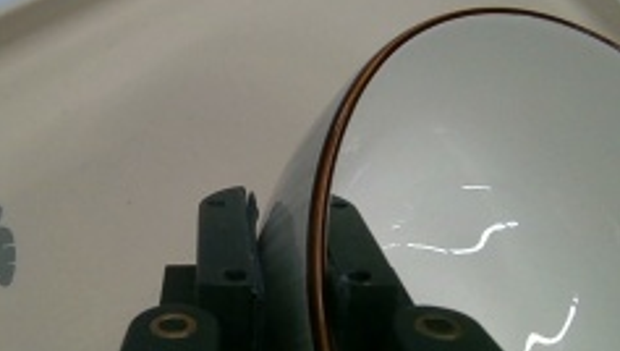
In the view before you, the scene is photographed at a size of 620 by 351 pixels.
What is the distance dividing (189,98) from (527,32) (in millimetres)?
91

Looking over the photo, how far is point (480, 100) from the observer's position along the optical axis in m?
0.124

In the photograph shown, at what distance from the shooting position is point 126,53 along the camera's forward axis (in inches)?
6.29

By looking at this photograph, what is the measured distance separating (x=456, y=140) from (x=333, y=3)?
9.1 centimetres

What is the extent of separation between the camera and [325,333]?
71mm

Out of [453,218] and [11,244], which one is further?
[453,218]

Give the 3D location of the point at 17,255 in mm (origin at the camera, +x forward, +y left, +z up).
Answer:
(123, 68, -18)

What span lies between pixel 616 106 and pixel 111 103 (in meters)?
0.116

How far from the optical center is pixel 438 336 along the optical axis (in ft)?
0.223

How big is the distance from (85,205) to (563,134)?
11.0 cm

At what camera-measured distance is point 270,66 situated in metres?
0.181

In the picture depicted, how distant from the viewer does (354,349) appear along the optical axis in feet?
0.242

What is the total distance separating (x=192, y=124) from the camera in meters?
0.159

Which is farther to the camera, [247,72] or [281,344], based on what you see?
[247,72]

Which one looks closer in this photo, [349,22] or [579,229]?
[579,229]

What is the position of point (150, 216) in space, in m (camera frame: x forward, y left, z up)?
(0.142, 0.041, -0.010)

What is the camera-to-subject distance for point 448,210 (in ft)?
0.489

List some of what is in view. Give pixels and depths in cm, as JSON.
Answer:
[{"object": "bowl wall", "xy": [500, 244], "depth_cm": 15.1}]
